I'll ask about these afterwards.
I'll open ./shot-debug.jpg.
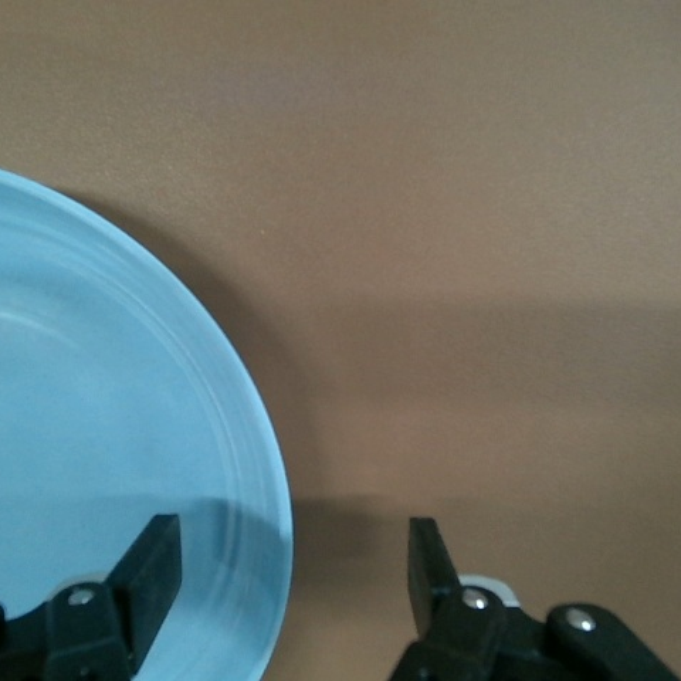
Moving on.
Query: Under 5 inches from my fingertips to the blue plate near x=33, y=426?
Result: Yes
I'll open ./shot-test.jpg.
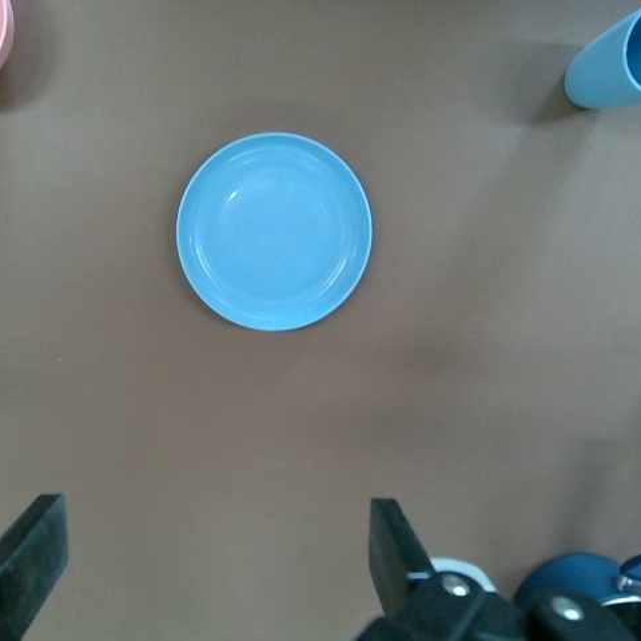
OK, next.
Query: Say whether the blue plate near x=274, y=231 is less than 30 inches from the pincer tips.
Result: Yes
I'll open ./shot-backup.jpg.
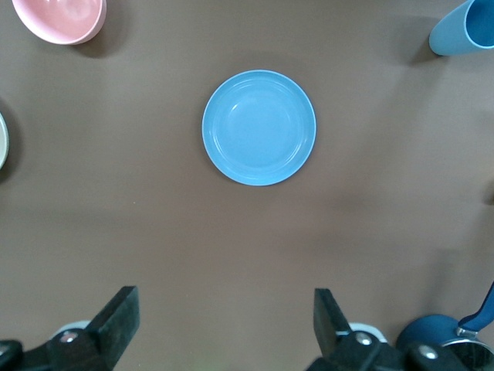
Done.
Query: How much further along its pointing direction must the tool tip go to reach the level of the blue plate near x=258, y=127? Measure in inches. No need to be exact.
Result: 15
